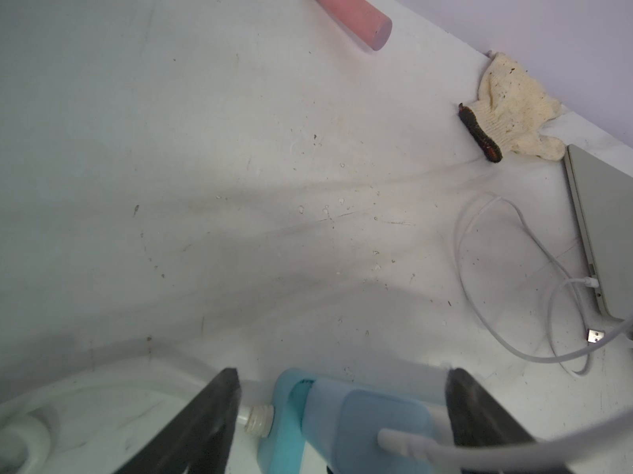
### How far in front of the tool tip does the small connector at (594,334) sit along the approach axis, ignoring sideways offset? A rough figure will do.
Around 15 cm to go.

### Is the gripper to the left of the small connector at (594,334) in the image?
yes

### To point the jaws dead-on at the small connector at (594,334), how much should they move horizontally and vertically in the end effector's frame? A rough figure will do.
The gripper should go 26 cm right and 13 cm down.

